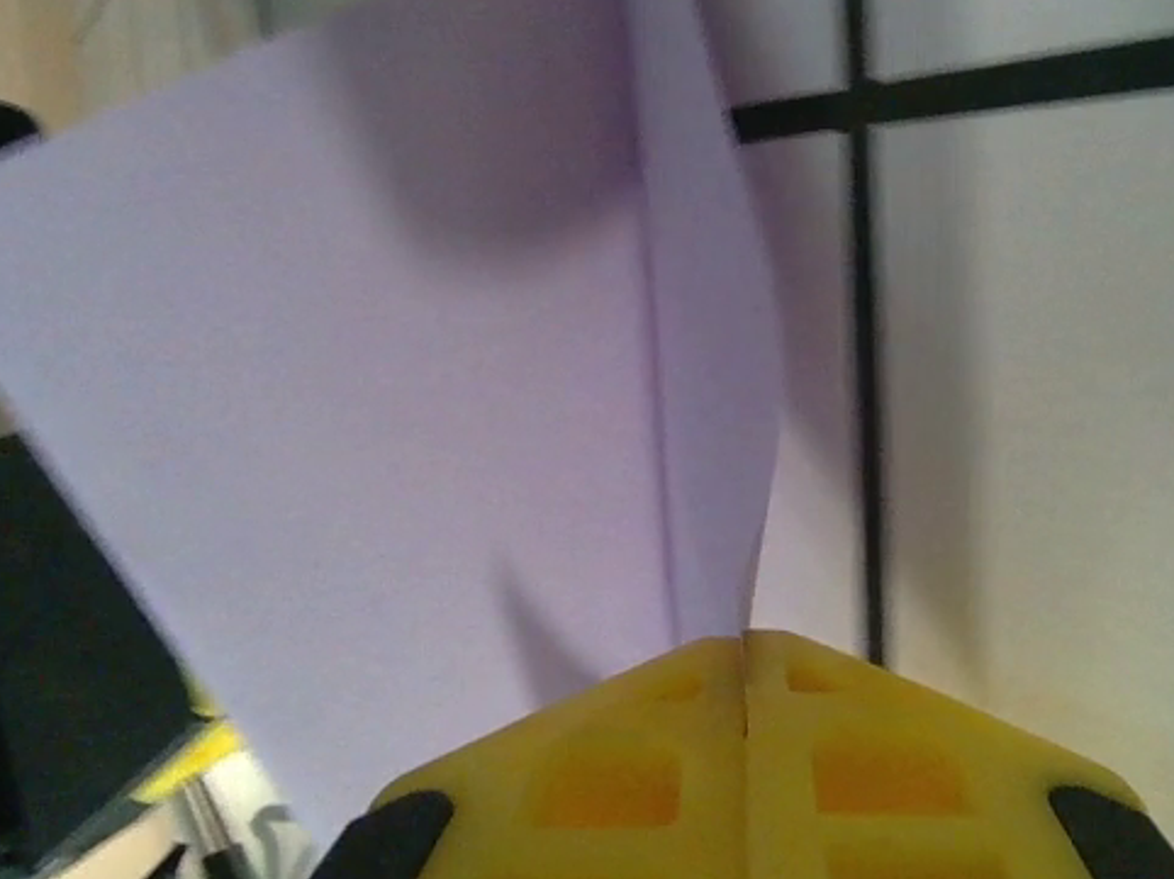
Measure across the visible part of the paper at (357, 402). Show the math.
Actual size ~ 8.2 cm
Edge pixels: (94, 532), (748, 212)
Apparent size = sqrt((748 - 94)**2 + (532 - 212)**2) = 728 px
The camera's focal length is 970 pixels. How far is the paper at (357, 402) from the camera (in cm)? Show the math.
Depth = focal length * actual size / apparent size = 970 * 8.2 / 728 = 10.9 cm
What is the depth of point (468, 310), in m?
0.113
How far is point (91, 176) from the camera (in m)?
0.100
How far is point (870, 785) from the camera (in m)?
0.072
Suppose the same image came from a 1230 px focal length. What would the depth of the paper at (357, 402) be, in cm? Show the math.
Depth = focal length * actual size / apparent size = 1230 * 8.2 / 728 = 13.9 cm
